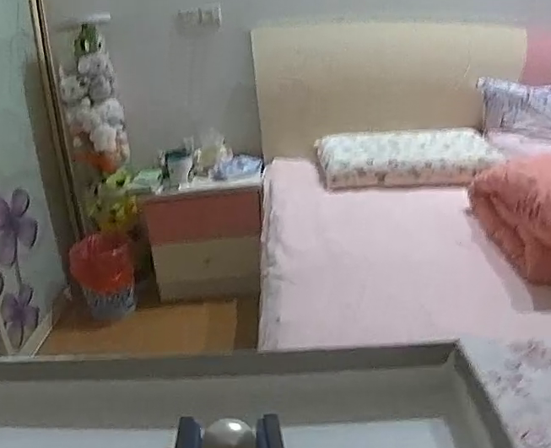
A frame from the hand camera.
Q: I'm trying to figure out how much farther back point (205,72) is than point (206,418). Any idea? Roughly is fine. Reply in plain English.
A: Compared with point (206,418), point (205,72) is farther from the lens by 6 ft.
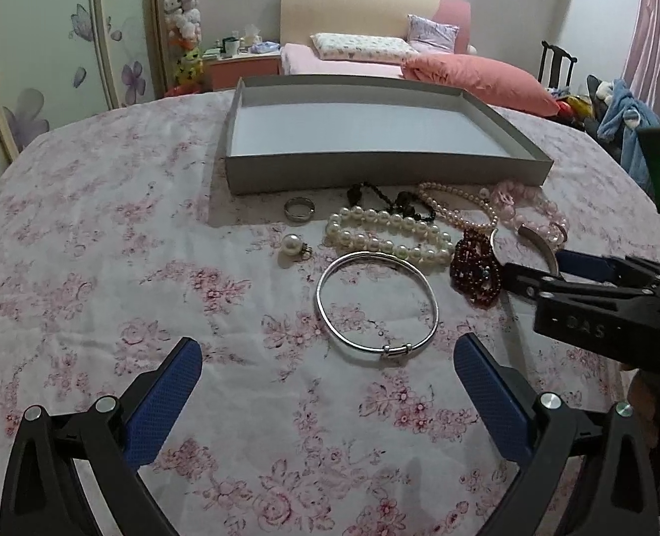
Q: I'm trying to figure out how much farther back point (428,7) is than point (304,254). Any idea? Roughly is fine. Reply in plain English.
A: Compared with point (304,254), point (428,7) is farther from the lens by 5 ft.
